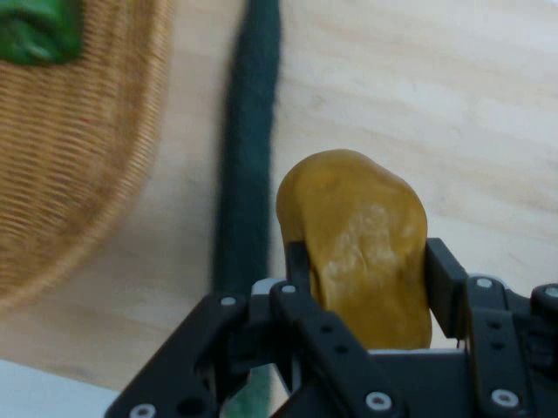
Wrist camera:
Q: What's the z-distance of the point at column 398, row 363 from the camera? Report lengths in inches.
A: It's 4.5in away.
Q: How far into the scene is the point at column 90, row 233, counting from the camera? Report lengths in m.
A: Depth: 0.282m.
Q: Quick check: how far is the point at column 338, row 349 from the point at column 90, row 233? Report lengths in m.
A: My estimate is 0.205m.
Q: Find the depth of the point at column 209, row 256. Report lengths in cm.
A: Depth: 35.6cm.
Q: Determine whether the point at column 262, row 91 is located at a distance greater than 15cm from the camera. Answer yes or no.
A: yes
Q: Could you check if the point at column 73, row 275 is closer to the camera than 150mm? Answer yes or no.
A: no
